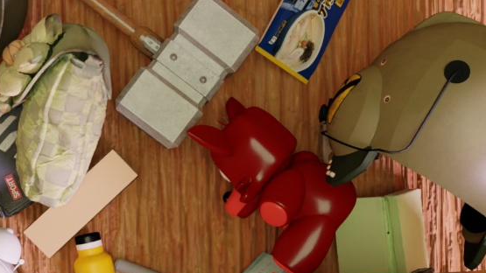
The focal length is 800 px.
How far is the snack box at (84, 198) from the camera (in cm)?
88.4
